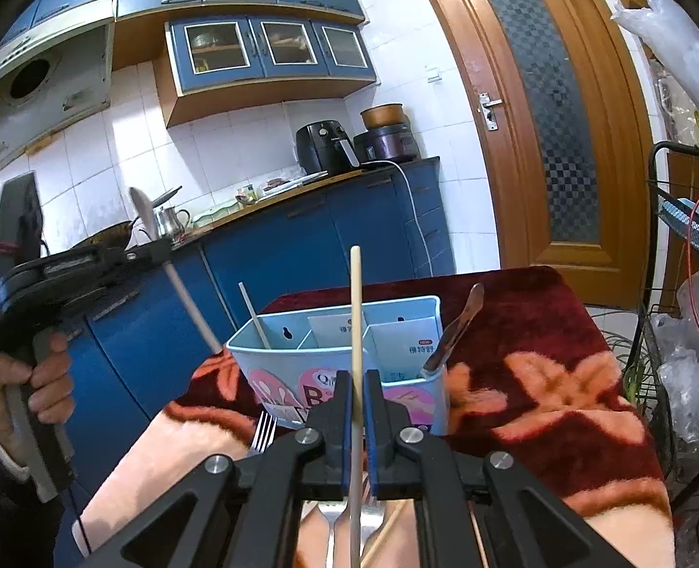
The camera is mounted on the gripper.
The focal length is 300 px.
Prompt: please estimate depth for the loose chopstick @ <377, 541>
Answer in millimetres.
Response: It's 140 millimetres away.

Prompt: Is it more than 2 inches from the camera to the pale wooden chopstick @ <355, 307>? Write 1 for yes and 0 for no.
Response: 1

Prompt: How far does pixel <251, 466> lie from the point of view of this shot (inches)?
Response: The camera is 2.6 inches from pixel <251, 466>.

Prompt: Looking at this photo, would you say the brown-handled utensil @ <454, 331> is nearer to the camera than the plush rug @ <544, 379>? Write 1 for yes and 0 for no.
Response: 1

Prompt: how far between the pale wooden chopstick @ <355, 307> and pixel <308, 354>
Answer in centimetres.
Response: 8.9 centimetres

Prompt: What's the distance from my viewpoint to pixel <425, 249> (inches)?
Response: Roughly 55.8 inches.

